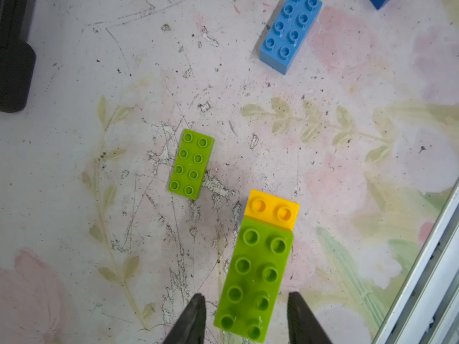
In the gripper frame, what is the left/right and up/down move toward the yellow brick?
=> right: 14 millimeters; up: 16 millimeters
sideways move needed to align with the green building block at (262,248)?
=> right: 8 millimeters
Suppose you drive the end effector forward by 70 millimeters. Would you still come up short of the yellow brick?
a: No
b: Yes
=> a
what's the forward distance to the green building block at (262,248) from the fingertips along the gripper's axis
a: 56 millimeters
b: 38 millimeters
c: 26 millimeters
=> c
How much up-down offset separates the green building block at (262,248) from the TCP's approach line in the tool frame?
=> up: 7 millimeters
